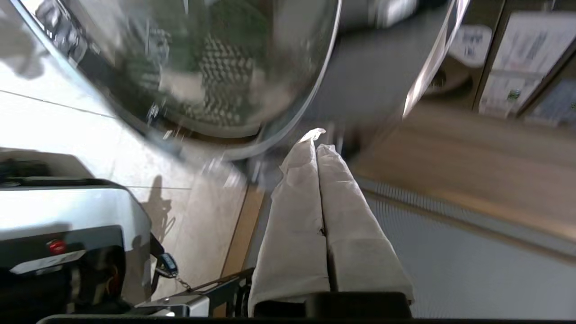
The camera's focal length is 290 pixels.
how much farther is the point at 178,199 compared to the point at 83,203
In centimeters, please. Round it. Just the number.
55
Identify whichever of the point at 467,178 and the point at 40,145 lies farther from the camera.
point at 467,178
What's the distance to the point at 55,230 from the camera position in centimeters? Round it. Just the number.
56
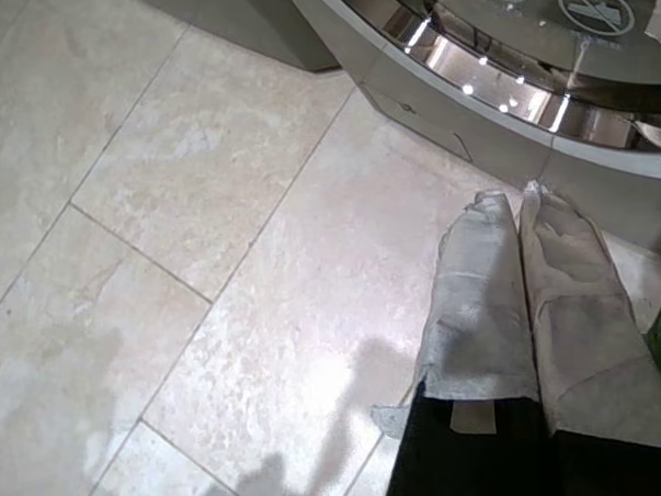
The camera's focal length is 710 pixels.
how much farther is the point at 157,172 compared to the point at 327,384
In centimeters, please. Round it. Just the number.
19
Identify whichever of the point at 31,277 and the point at 485,139 lies farther from the camera.
point at 31,277
What's the distance to the point at 257,487 from the camera position in centimeters? Round it. Just the number.
107
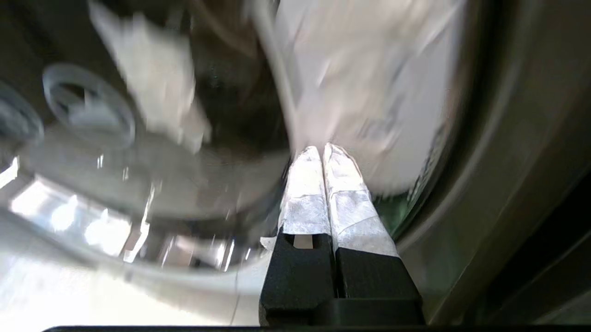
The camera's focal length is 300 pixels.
how much farther is the point at 86,282 compared to the point at 558,284
In centimeters, please. Round it. Just the number.
54
What's the distance to the point at 28,275 from the camera position in centimeters? Round it. Just the number.
79
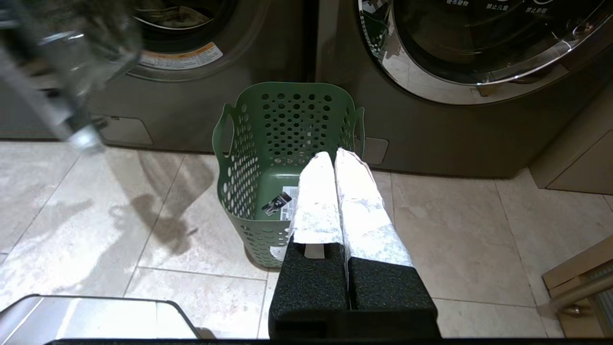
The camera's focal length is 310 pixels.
how much farther is the point at 115,148 compared to the point at 514,36
In centimeters, please. Round it. Just the number.
42
What's the distance to the point at 561,22 from the camera position in centimeters? Round it. Just the number.
59
